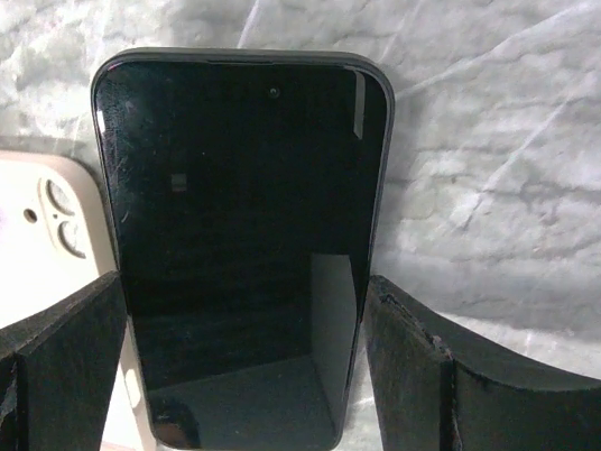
Could you estimate how far point <21, 121> is from the camera (inches)?
6.1 in.
Does point <405, 390> or point <289, 371> sit farther from the camera?
Point <289, 371>.
Point <131, 113> or point <10, 6>: which one is farther away from the camera?
Point <10, 6>.
Checking: how far is point <131, 158> from my camera right now (inches)?
4.7 in.
Tell me the distance between the camera and point <295, 16>. [inches]
4.8 in.
Report the point-to-point distance between point <295, 16> and point <289, 371>. [inches]
4.2 in.
